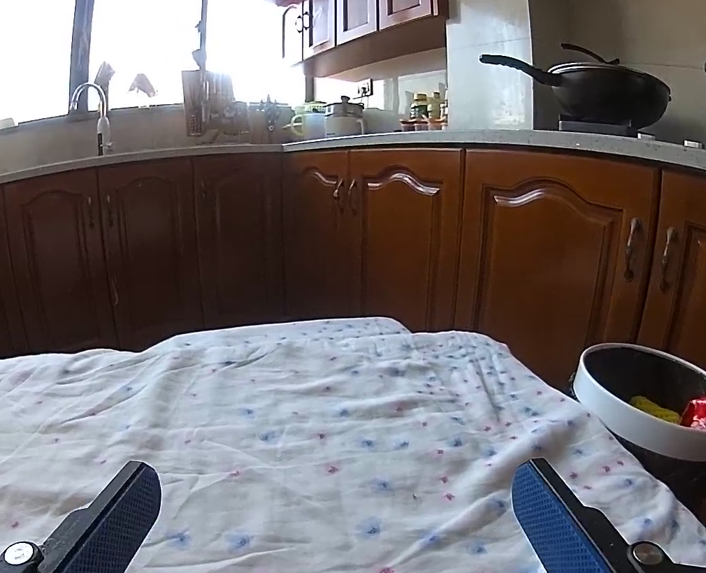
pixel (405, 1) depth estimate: 1305 mm
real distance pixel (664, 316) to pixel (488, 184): 455 mm
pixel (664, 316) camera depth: 602 mm
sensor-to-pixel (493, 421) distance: 340 mm
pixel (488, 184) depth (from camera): 886 mm
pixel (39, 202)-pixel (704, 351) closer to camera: pixel (704, 351)
